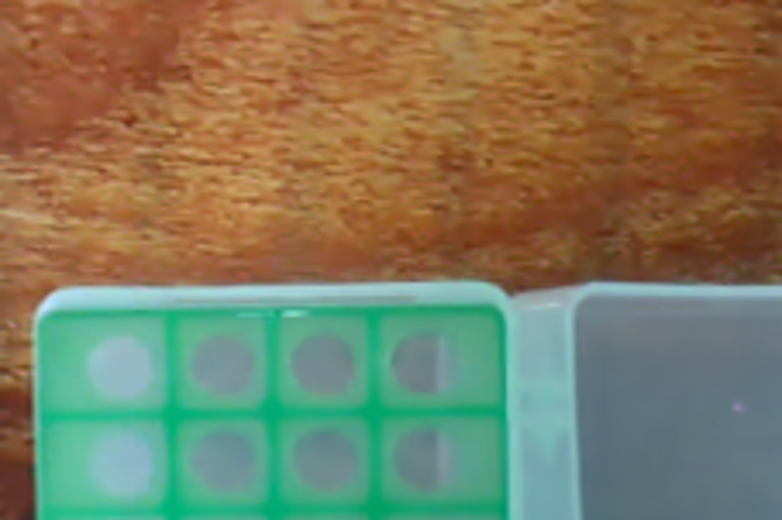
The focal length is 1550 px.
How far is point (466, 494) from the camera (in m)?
0.267
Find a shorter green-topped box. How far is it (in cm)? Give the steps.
Location: (266, 418)
Edges: (39, 482), (508, 482)
Apparent size = 508 - 39 = 469 px
Real size ≈ 8.1 cm
Distance = focal length · real size / apparent size = 1550 · 8.1 / 469 = 26.8 cm
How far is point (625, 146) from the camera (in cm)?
40.8
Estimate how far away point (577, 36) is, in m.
0.409
